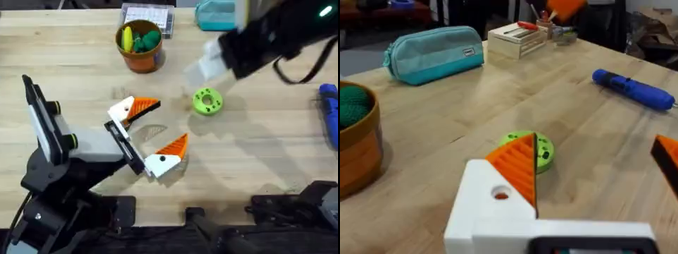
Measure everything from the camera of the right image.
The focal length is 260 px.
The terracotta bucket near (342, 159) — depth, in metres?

Depth: 0.262 metres.

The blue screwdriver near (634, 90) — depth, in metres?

Depth: 0.622 metres.

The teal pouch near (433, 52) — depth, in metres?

Depth: 0.552 metres.

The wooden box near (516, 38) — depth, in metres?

Depth: 0.736 metres.

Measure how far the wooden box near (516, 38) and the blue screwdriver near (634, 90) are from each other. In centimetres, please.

Close to 35.6 centimetres.

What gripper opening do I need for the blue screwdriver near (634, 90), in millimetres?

Best guess: 45 millimetres.

